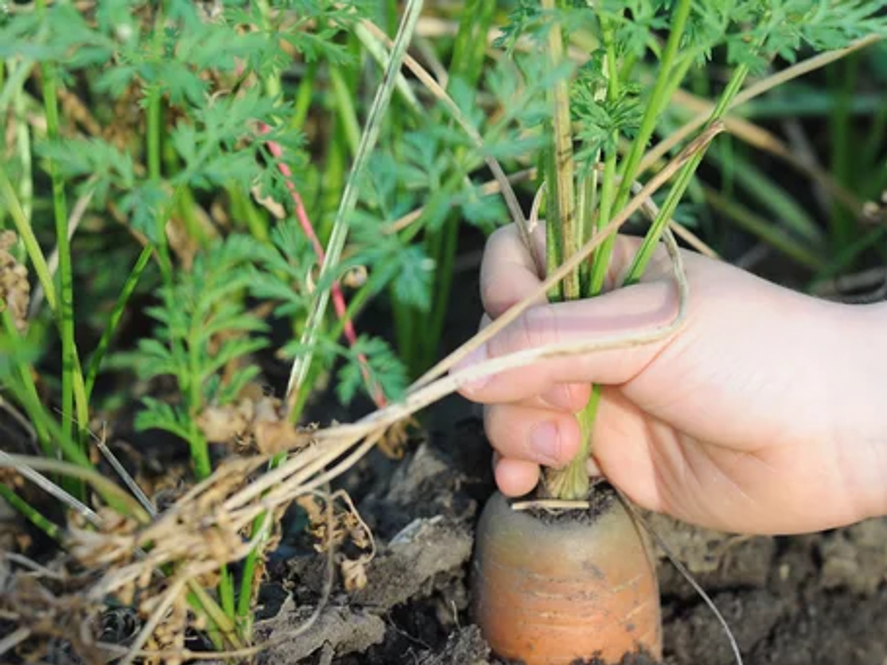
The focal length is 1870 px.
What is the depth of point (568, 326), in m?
0.472
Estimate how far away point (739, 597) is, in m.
0.581
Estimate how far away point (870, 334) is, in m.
0.502
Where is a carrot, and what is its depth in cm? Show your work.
Pixel: (564, 586)
Edges: (474, 556), (659, 617)
Span in pixels = sqrt((659 - 474)^2 + (617 - 556)^2) = 195 px
True span: about 5.5 cm
Distance from the camera = focal length * true span / span in pixels = 1870 * 5.5 / 195 = 52.7 cm
